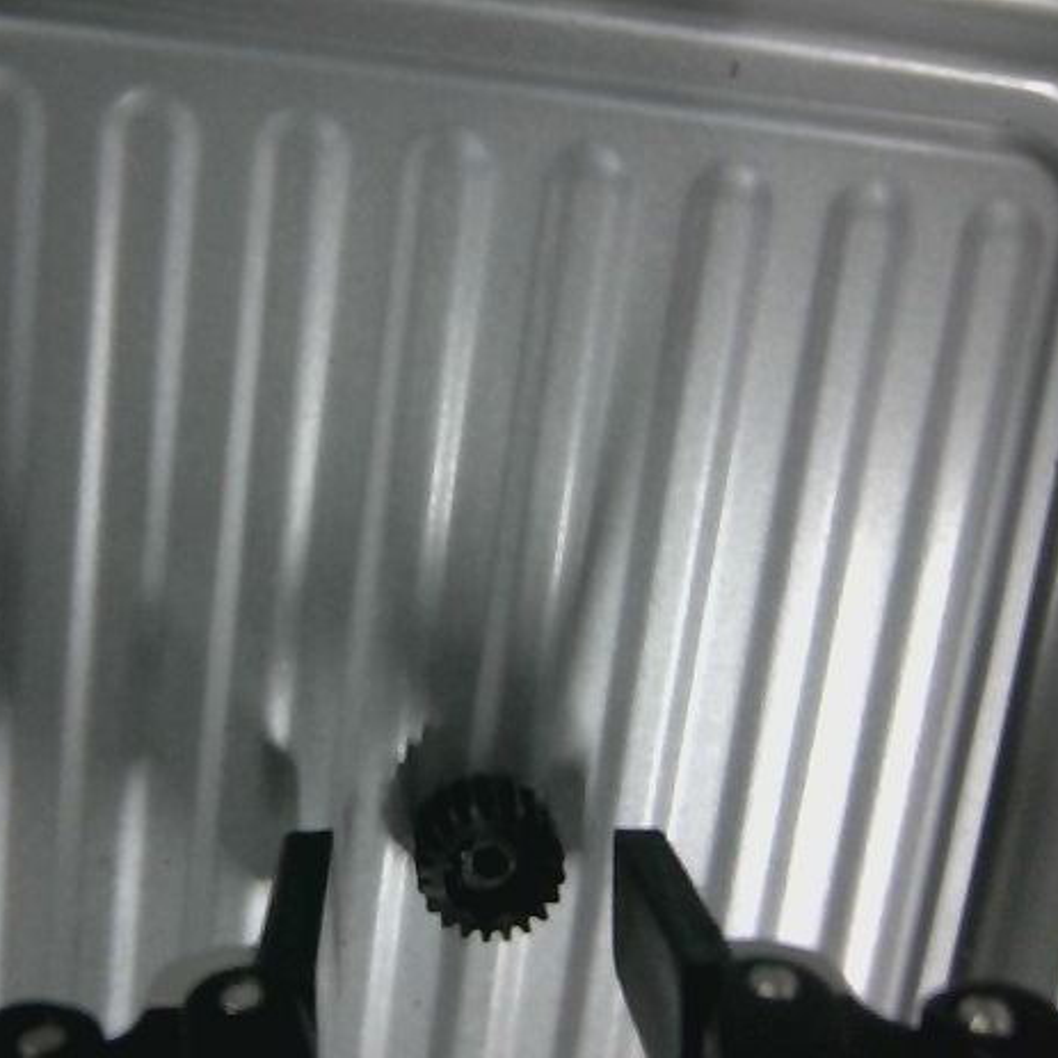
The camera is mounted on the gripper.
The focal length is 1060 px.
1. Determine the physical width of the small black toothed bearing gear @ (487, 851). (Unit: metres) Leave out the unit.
0.021
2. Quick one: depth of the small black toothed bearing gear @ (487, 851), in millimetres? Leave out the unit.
153
